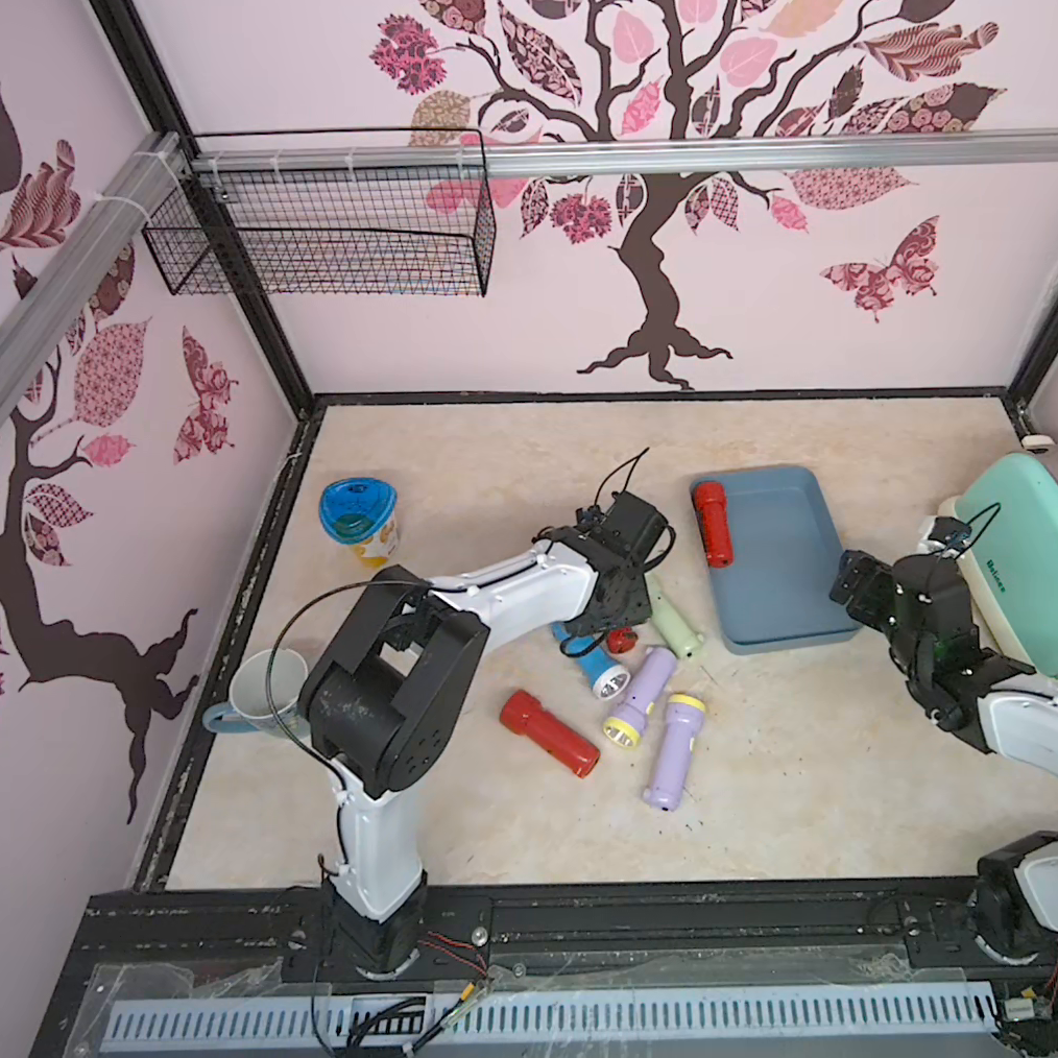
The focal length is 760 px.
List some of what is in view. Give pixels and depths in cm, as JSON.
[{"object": "purple flashlight", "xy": [688, 713], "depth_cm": 86.4}, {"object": "white slotted cable duct", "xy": [945, 1002], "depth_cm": 72.0}, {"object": "blue lidded cup", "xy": [360, 513], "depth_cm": 95.7}]
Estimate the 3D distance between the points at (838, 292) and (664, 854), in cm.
81.1
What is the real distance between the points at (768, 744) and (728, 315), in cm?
64.1
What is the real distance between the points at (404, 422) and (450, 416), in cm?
7.2
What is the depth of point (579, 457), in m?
1.162
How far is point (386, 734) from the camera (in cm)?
49.3
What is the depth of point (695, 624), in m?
0.971
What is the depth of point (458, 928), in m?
0.750
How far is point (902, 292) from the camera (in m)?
1.163
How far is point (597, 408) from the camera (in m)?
1.247
